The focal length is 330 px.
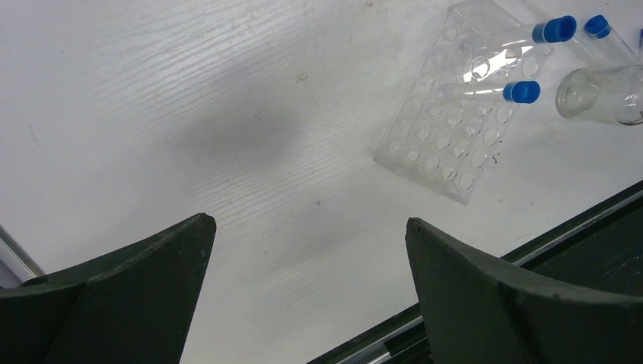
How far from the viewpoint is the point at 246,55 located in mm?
224

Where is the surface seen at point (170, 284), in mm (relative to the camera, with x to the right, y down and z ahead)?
(-49, 33, 108)

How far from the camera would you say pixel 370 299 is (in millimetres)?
315

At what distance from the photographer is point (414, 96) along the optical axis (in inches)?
10.31

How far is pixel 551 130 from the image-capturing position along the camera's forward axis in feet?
0.999

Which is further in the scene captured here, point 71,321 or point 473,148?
point 473,148

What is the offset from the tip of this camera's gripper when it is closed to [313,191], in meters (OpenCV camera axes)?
(0.000, -0.013, 0.117)

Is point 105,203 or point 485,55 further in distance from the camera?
point 485,55

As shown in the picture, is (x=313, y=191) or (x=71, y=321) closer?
(x=71, y=321)

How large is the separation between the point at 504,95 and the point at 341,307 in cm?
22.3

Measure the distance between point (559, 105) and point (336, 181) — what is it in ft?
0.713

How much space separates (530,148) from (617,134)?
0.343 ft

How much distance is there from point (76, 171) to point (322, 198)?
0.176m

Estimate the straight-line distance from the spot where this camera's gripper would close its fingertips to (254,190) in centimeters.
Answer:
11.5

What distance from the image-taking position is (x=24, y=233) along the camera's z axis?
0.738 ft

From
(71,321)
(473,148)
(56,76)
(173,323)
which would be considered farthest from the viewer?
(473,148)

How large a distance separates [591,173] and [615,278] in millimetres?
156

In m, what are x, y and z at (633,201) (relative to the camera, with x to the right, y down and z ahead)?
(0.351, 0.017, 0.363)

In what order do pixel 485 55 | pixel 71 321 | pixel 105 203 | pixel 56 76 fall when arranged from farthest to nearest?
pixel 485 55, pixel 105 203, pixel 56 76, pixel 71 321

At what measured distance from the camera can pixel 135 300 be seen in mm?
88

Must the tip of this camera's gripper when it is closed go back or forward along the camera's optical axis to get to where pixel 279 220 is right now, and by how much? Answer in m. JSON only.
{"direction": "forward", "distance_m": 0.118}

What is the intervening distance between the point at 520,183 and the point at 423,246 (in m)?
0.248

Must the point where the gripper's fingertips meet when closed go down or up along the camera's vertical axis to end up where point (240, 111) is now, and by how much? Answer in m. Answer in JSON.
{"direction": "up", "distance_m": 0.070}

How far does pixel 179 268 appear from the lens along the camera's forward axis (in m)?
0.114

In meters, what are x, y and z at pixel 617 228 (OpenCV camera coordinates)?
(0.338, 0.048, 0.368)

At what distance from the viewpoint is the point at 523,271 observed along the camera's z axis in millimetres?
82

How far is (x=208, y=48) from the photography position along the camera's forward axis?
21.7 cm
